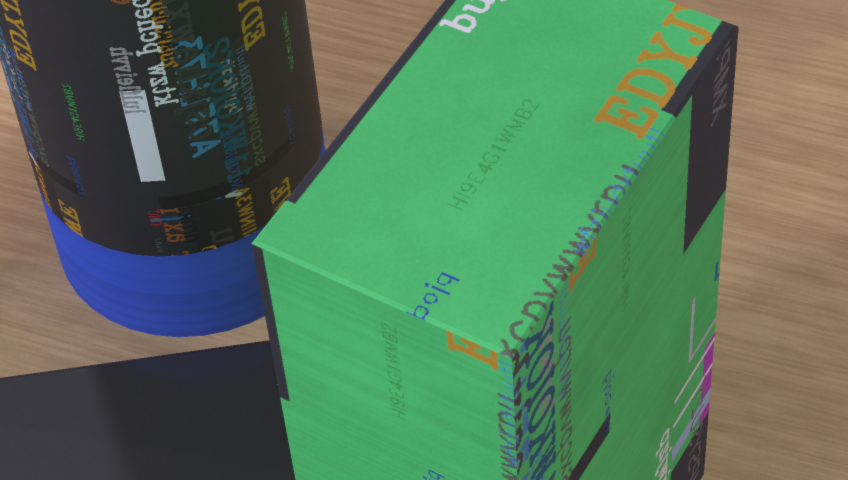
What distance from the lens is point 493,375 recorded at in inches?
17.73

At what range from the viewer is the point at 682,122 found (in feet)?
1.590

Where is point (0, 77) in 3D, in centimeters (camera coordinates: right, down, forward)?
(-14.3, -5.5, 75.3)

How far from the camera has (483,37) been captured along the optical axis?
496 millimetres

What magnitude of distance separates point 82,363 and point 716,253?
21.7cm

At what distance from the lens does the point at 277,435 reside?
64.6 cm

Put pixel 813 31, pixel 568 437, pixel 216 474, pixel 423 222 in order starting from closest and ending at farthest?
pixel 423 222
pixel 568 437
pixel 216 474
pixel 813 31

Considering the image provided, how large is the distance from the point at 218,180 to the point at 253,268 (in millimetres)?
44

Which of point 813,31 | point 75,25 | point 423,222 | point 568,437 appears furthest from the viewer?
point 813,31

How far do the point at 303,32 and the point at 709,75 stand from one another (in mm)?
173

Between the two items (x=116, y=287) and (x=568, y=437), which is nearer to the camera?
(x=568, y=437)

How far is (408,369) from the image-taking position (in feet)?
1.532

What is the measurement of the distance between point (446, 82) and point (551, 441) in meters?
0.082

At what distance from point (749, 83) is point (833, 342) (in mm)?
107

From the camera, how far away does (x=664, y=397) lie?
563mm

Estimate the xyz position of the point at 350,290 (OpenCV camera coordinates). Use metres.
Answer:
(-0.015, 0.010, 0.456)

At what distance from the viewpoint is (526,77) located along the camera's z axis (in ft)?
1.601

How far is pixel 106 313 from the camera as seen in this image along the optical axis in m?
0.684

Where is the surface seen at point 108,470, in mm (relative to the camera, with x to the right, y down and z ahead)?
(-91, 66, 642)

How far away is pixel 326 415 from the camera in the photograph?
19.77 inches

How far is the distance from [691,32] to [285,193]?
191 millimetres

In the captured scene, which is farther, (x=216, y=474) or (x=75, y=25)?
(x=216, y=474)
